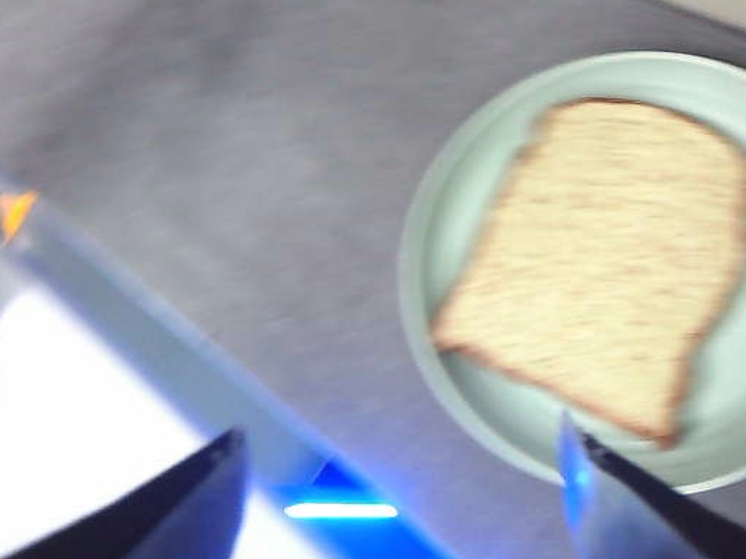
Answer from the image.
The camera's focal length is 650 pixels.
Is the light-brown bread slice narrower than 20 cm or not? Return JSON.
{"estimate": true}

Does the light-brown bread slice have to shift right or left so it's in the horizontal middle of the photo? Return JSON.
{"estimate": "left"}

